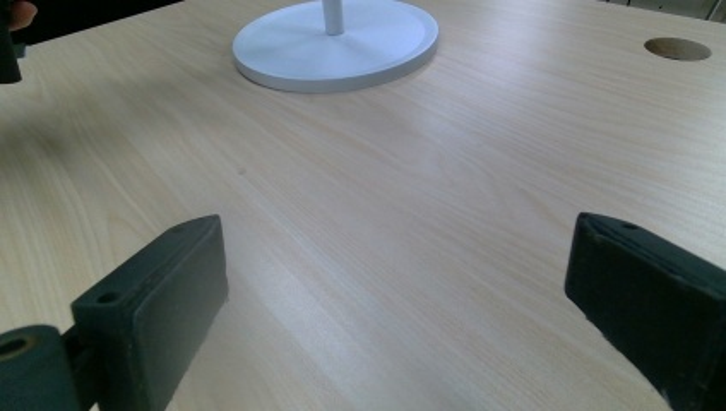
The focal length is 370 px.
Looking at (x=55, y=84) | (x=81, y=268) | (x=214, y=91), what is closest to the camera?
(x=81, y=268)

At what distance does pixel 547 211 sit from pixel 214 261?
0.606 ft

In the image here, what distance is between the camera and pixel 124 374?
0.188 ft

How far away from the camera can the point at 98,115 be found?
313 mm

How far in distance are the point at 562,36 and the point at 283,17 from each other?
0.964 ft

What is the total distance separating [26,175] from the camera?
0.853 feet

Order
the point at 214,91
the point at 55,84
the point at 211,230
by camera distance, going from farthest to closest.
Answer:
the point at 55,84, the point at 214,91, the point at 211,230

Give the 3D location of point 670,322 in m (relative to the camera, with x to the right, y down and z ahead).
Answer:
(0.053, 0.020, 0.063)

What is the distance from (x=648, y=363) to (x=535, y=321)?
10.0 cm

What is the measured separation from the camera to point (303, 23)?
402 millimetres

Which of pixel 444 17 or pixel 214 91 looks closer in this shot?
pixel 214 91

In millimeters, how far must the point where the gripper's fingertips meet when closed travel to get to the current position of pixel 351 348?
74

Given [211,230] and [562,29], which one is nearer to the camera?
[211,230]

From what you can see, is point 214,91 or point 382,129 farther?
point 214,91

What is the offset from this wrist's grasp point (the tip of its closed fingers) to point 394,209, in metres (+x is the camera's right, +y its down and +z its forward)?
(0.010, -0.004, 0.103)

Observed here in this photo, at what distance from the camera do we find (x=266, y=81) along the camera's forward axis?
1.062 ft

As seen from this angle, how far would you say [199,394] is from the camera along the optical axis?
15.1 centimetres

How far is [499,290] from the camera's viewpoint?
17.5cm

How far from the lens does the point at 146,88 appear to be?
1.123ft

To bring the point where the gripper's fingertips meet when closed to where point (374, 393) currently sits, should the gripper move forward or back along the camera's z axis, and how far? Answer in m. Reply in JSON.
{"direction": "forward", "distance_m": 0.035}

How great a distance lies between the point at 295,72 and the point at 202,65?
0.375 feet

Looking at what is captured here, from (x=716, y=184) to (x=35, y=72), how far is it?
0.582 metres

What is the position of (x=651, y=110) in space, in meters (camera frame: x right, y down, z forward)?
(0.210, -0.069, 0.268)

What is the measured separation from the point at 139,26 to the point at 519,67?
449 millimetres

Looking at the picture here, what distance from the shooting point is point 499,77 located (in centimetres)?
31.3

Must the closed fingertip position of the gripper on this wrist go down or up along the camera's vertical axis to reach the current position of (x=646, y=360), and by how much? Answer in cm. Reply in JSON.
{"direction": "down", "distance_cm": 2.2}

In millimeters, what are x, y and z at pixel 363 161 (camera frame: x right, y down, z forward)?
(1, -29, 248)
